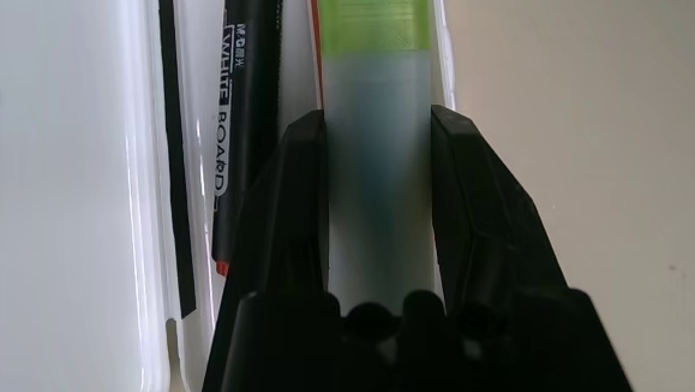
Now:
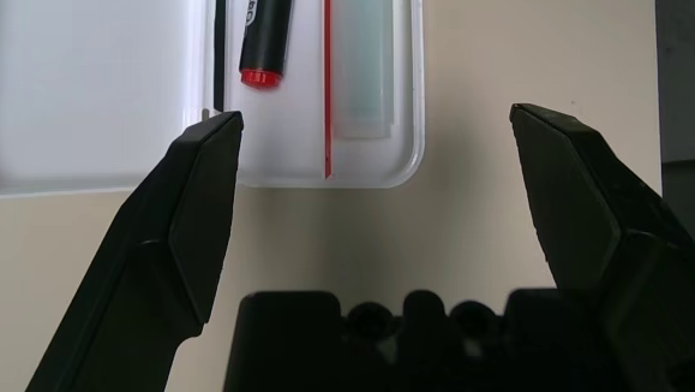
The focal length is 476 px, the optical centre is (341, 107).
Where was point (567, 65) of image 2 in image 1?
[655, 215]
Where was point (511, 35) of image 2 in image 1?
[578, 176]
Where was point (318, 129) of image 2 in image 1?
hidden
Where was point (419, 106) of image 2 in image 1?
hidden
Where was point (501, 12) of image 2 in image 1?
[561, 145]
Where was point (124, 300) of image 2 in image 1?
on the gripper
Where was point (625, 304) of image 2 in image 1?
on the gripper
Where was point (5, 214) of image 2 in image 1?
out of view
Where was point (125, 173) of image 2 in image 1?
out of view
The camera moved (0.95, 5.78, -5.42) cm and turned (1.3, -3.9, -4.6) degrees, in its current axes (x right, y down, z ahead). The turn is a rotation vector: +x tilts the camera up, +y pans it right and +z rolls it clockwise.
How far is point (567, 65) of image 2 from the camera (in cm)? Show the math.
In image 1: (655, 215)
Lens distortion: small
With the camera's turn undone = (655, 215) rotated by (-1.3, 3.9, 4.6) degrees = (695, 260)
Shift in y = 260 - 65 = 195 px
Pixels from centre = 260 - 107 = 153 px
Depth = (focal length * move down - pixels from centre * move ahead) / shift = (476 * 5.78 - 153 * (-5.42)) / 195 = (2751.28 - (-829.26)) / 195 = 3580.54 / 195 = 18.4 cm
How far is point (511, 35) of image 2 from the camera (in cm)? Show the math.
In image 1: (578, 176)
Lens distortion: small
With the camera's turn undone = (578, 176) rotated by (-1.3, 3.9, 4.6) degrees = (614, 211)
Shift in y = 211 - 35 = 176 px
Pixels from centre = 211 - 107 = 104 px
Depth = (focal length * move down - pixels from centre * move ahead) / shift = (476 * 5.78 - 104 * (-5.42)) / 176 = (2751.28 - (-563.68)) / 176 = 3314.96 / 176 = 18.8 cm
